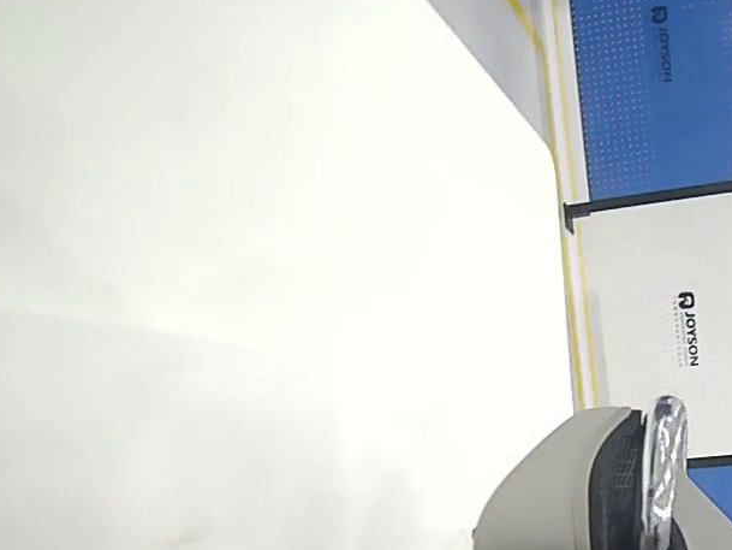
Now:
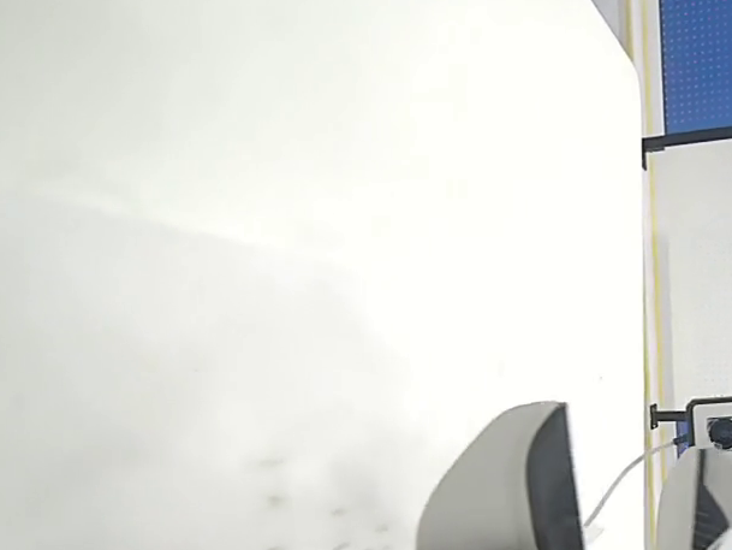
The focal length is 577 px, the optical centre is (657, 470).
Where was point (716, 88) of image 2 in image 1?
[636, 157]
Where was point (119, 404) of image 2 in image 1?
[39, 490]
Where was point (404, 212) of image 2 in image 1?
[320, 294]
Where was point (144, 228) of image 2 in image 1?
[64, 324]
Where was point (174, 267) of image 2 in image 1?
[93, 359]
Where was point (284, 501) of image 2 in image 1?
out of view
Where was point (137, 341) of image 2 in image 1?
[56, 429]
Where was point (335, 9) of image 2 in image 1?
[248, 115]
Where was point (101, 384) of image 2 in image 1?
[21, 472]
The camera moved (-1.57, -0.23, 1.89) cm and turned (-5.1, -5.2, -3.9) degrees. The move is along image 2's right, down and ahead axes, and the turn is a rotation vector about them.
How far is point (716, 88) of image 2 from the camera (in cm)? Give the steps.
Same point in image 1: (636, 157)
Lens distortion: too large to triangulate
Depth ≈ 237.8 cm
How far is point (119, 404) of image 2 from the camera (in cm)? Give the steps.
Same point in image 1: (39, 490)
Lens distortion: too large to triangulate
Depth ≈ 14.8 cm
